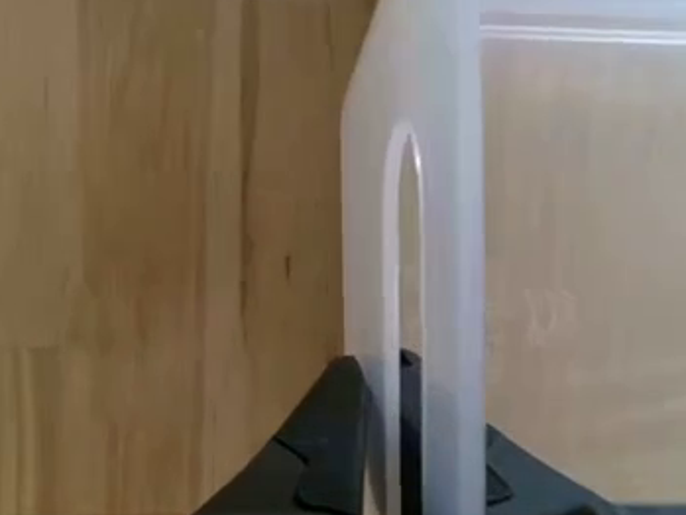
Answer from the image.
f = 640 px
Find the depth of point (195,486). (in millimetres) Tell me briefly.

Along the camera's viewing axis, point (195,486) is 189 millimetres out.

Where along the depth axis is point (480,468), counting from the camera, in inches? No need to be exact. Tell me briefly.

Point (480,468) sits 3 inches from the camera.

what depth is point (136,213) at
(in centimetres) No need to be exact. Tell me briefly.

Looking through the camera, point (136,213) is about 18 centimetres away.

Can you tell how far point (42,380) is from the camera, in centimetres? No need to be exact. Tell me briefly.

The range from the camera to point (42,380) is 18 centimetres.

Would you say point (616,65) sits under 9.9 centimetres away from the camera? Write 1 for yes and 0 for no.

0

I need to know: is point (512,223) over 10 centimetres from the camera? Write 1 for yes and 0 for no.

1

